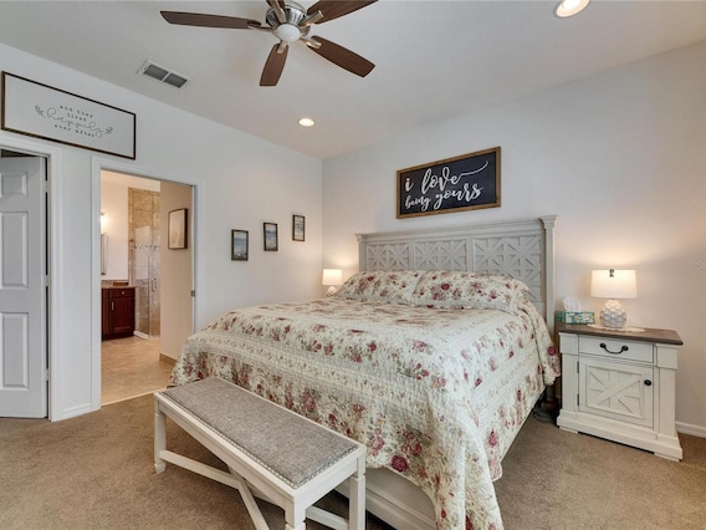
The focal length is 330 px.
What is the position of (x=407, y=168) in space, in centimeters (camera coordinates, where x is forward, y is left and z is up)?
(389, -63, 114)

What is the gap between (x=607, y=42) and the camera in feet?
7.77

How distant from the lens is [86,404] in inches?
104

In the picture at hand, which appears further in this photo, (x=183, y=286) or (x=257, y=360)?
(x=183, y=286)

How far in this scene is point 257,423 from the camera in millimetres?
1476

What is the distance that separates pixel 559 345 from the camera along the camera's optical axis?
254cm

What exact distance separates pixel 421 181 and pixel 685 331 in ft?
8.29

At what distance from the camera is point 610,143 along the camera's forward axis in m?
2.70

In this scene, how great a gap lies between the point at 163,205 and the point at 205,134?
1318mm

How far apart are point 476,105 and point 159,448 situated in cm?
377

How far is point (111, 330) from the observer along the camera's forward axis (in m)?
5.22

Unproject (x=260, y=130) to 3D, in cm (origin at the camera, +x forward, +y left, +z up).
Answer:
(375, 107, 156)

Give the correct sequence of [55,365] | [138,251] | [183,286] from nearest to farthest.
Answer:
[55,365] → [183,286] → [138,251]

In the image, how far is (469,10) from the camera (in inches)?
79.9

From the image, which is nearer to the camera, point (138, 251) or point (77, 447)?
point (77, 447)

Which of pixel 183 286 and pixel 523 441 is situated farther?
pixel 183 286

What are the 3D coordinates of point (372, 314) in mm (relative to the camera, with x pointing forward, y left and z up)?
(2351, -134, -350)

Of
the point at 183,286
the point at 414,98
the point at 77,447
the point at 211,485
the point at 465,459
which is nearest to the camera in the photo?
the point at 465,459

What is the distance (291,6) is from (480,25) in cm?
125

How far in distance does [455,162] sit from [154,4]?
9.23 feet

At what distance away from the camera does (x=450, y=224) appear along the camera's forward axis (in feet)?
11.7

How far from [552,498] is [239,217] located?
3571 millimetres

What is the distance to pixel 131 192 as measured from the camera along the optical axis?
5853 mm
